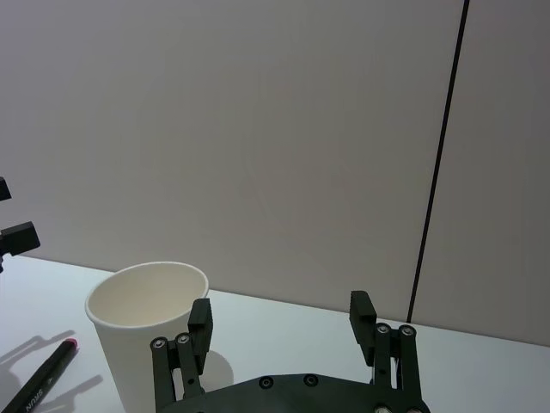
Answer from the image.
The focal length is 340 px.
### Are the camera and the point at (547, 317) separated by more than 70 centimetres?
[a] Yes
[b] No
b

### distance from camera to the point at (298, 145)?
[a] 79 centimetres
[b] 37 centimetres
b

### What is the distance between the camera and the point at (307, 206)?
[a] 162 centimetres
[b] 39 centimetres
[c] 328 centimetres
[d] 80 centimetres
b

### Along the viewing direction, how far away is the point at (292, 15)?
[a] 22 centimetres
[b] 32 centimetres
b

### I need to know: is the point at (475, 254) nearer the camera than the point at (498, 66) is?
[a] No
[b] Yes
a

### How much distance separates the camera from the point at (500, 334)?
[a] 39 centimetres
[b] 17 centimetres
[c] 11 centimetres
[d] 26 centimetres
a

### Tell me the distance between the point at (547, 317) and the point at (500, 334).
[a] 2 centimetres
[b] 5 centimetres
b

